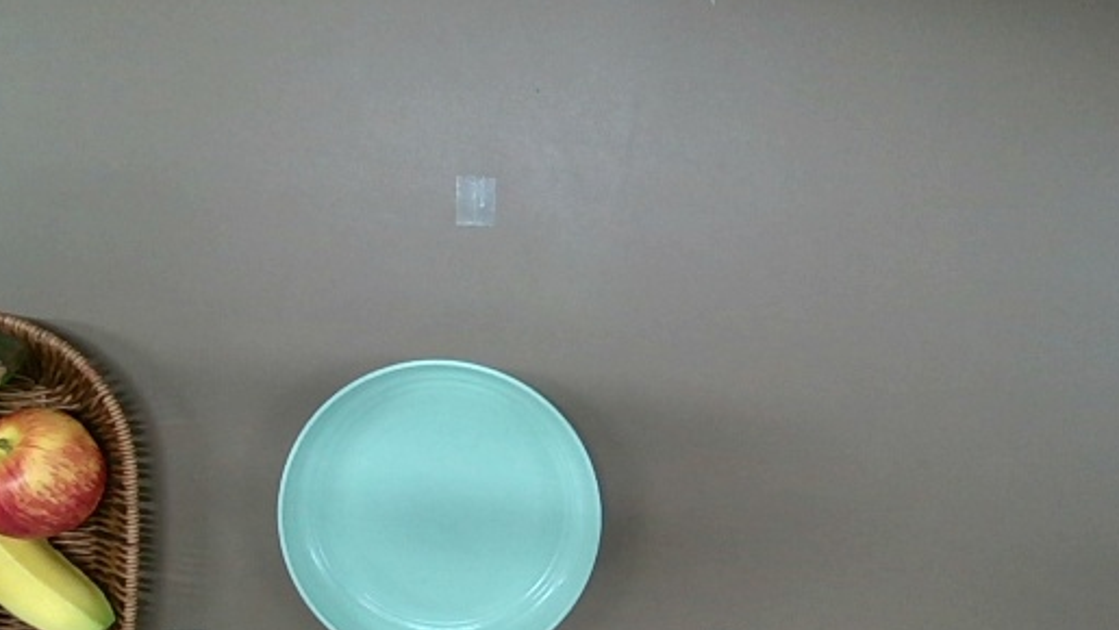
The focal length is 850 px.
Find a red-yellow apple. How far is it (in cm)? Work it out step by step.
Position in the image: (31, 472)
Edges: (0, 417), (58, 534)
Apparent size = √((58 - 0)² + (534 - 417)²) = 131 px
Actual size ≈ 7.6 cm
Distance from the camera = focal length × actual size / apparent size = 850 × 7.6 / 131 = 49.3 cm
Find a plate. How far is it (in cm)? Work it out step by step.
Position in the image: (442, 505)
Edges: (279, 517), (600, 517)
Apparent size = 600 - 279 = 321 px
Actual size ≈ 19.7 cm
Distance from the camera = focal length × actual size / apparent size = 850 × 19.7 / 321 = 52.2 cm
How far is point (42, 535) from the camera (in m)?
0.48
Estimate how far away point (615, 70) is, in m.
0.51
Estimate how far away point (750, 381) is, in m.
0.53
